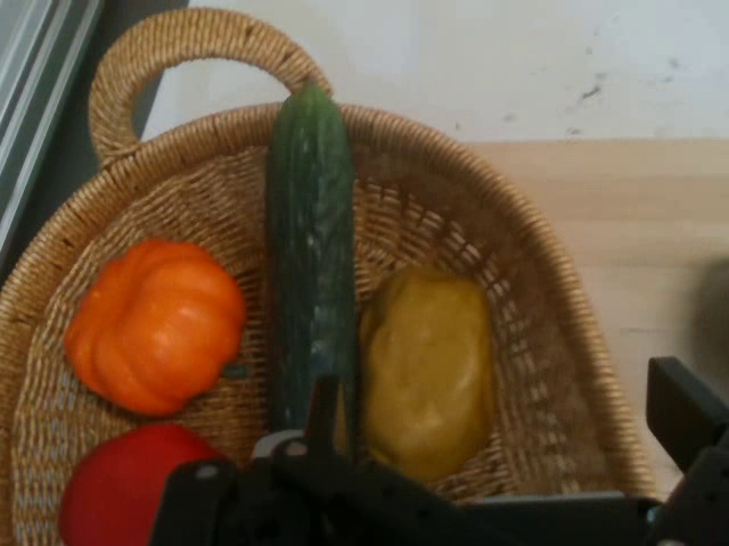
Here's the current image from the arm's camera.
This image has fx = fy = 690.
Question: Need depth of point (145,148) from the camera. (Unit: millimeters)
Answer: 311 millimeters

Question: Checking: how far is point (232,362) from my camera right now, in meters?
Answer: 0.345 meters

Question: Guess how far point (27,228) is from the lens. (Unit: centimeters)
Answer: 48.1 centimeters

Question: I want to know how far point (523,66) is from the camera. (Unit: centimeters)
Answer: 40.0 centimeters

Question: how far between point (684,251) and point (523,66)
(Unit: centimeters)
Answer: 14.0 centimeters

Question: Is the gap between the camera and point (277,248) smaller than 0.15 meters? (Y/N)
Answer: N

